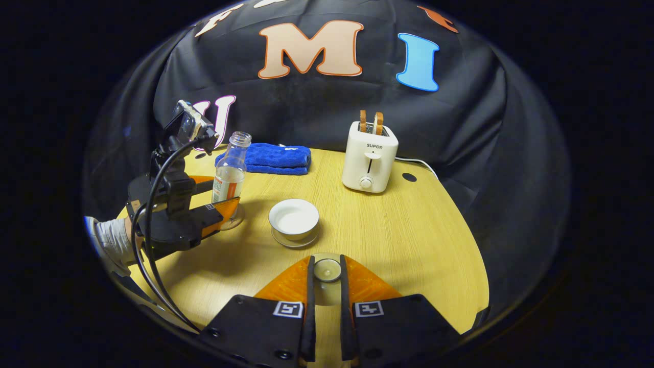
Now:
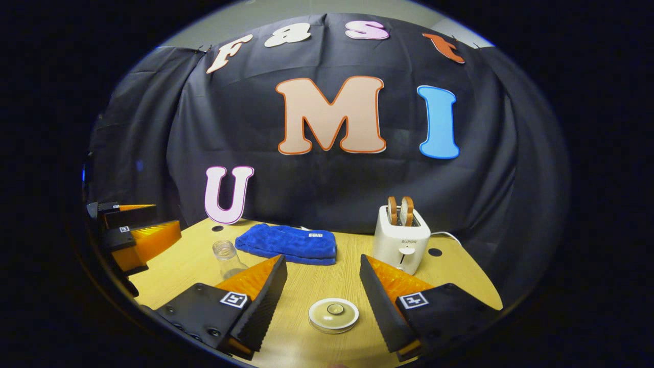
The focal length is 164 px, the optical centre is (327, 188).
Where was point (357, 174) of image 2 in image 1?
[333, 94]
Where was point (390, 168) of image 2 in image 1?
[365, 91]
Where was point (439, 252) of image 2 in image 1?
[413, 178]
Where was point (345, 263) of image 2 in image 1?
[317, 174]
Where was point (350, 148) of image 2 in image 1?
[326, 71]
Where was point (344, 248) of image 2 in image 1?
[318, 161]
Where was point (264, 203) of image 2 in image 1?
[245, 127]
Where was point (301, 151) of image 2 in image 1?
[279, 75]
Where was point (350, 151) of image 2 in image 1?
[326, 73]
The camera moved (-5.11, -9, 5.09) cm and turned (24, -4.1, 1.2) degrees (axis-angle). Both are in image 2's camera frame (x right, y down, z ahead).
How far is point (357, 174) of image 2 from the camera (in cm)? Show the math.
In image 1: (333, 94)
Lens distortion: too large to triangulate
Depth ≈ 56.4 cm
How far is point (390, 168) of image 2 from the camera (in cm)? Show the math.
In image 1: (365, 91)
Lens distortion: too large to triangulate
Depth ≈ 53.2 cm
